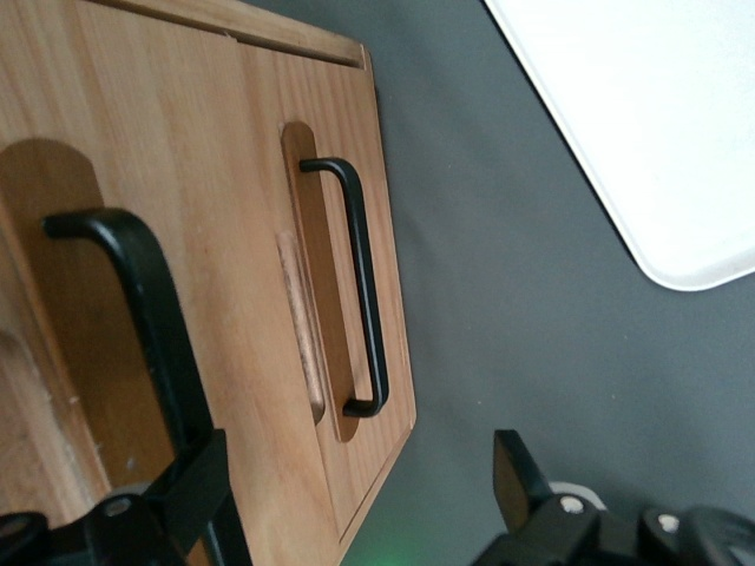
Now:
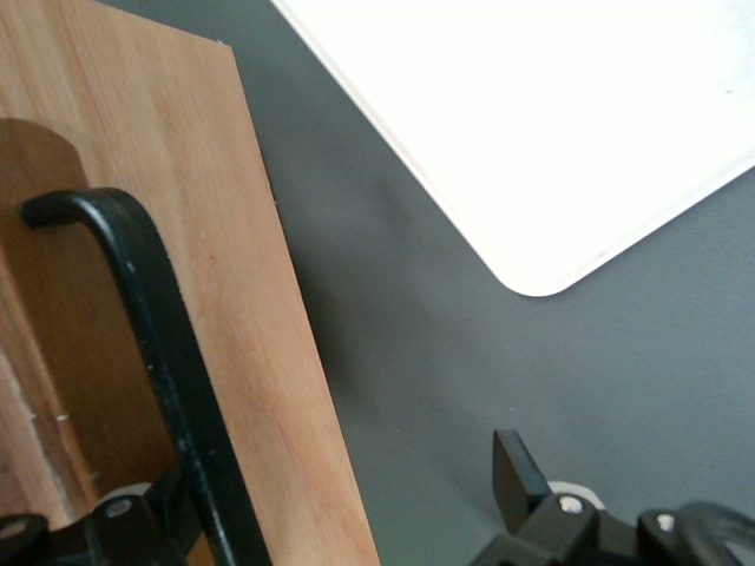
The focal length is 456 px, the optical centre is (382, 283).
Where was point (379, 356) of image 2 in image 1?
[475, 328]
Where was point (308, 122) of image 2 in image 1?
[445, 64]
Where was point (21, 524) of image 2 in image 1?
on the gripper
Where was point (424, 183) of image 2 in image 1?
[573, 153]
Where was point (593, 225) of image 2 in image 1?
out of view
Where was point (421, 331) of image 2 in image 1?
[530, 308]
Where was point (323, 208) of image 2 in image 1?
[444, 164]
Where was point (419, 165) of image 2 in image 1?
[573, 132]
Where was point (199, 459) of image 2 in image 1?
on the gripper
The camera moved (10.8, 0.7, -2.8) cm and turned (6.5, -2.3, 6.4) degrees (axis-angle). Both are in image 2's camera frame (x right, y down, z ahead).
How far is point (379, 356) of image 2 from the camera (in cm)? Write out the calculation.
Same point in image 1: (475, 328)
Lens distortion: small
Without the rotation = (475, 328) rotated by (-6.5, 2.3, -6.4) degrees = (503, 370)
Shift in x = 503 - 379 = 124 px
Pixels from centre = 503 - 382 = 121 px
Depth = (focal length × move right - pixels from centre × move ahead) / shift = (456 × 10.8 - 121 × (-2.8)) / 124 = (4924.8 - (-338.8)) / 124 = 5263.6 / 124 = 42.4 cm
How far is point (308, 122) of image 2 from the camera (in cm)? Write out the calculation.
Same point in image 1: (445, 64)
Lens distortion: small
Without the rotation = (445, 64) rotated by (-6.5, 2.3, -6.4) degrees = (439, 117)
Shift in x = 439 - 308 = 131 px
Pixels from centre = 439 - 382 = 57 px
Depth = (focal length × move right - pixels from centre × move ahead) / shift = (456 × 10.8 - 57 × (-2.8)) / 131 = (4924.8 - (-159.6)) / 131 = 5084.4 / 131 = 38.8 cm
